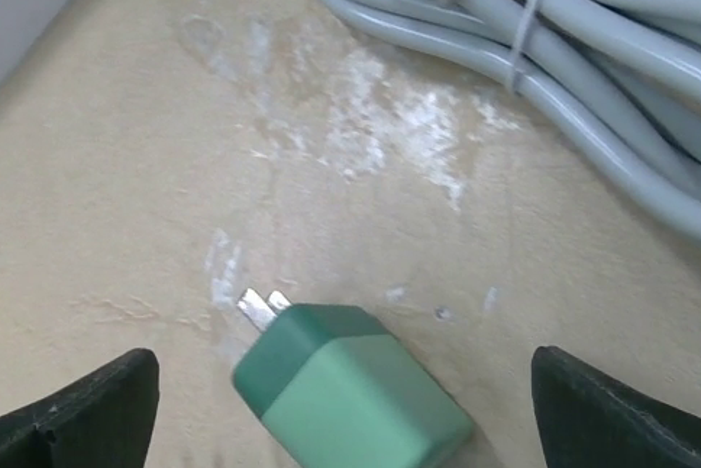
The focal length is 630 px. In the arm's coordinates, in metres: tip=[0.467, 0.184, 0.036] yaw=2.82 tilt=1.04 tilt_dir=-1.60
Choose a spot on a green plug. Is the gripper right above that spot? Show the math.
Green plug: at (352, 409)
Going straight down, the gripper lands at: (345, 359)
Gap right in the picture ≈ 0.010 m
Gap up in the picture ≈ -0.009 m
Picture right, in the arm's axes = (cos(yaw), sin(yaw)) = (cos(2.82), sin(2.82)) = (-0.949, 0.316)
Picture up, in the arm's axes = (-sin(yaw), cos(yaw)) = (-0.316, -0.949)
Move = gap right × picture right + gap up × picture up = 0.010 × (-0.949, 0.316) + (-0.009) × (-0.316, -0.949) = (-0.007, 0.012) m
Target = tip + move = (0.467, 0.184) + (-0.007, 0.012) = (0.460, 0.196) m
Length of the move = √((-0.007)² + 0.012²) = 0.014 m
Lined up (within 0.02 m)? 0.014 < 0.02, so yes
